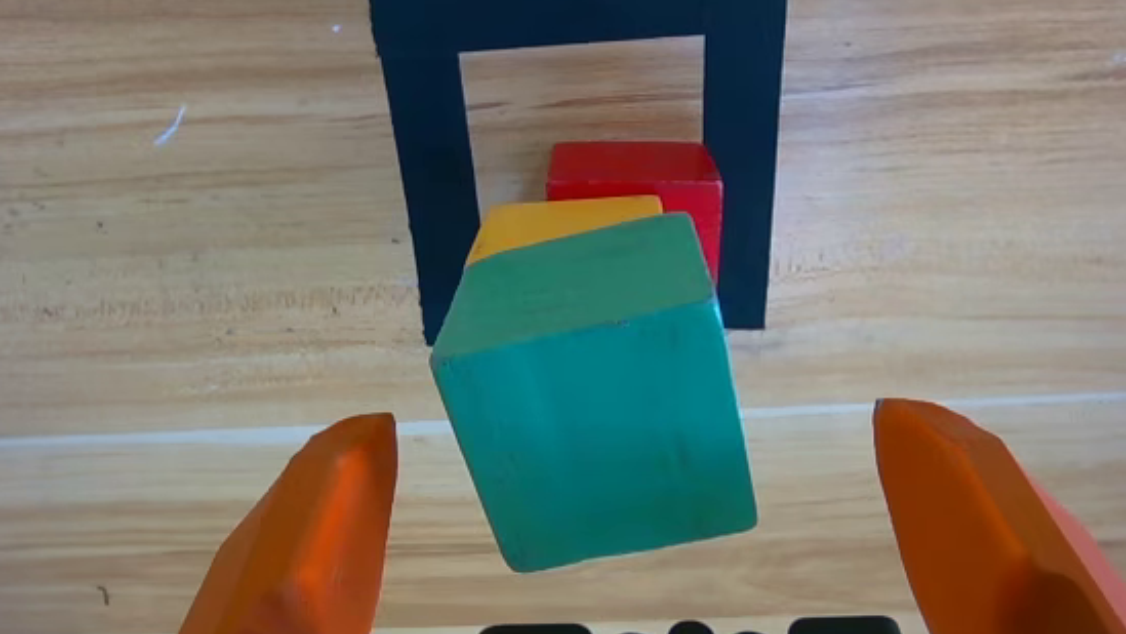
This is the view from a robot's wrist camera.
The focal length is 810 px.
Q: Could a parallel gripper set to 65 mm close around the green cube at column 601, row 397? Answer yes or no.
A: Yes
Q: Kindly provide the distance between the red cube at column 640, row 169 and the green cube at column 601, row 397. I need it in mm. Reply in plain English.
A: Looks like 92 mm.
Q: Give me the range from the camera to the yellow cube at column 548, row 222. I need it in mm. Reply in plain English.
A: The yellow cube at column 548, row 222 sits about 155 mm away.
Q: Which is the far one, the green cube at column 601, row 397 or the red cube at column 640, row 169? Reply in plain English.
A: Farther: the red cube
